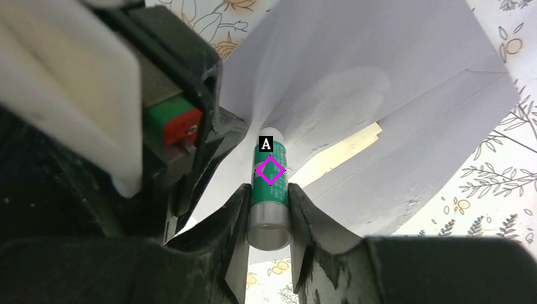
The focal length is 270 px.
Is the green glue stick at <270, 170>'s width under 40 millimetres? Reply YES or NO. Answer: YES
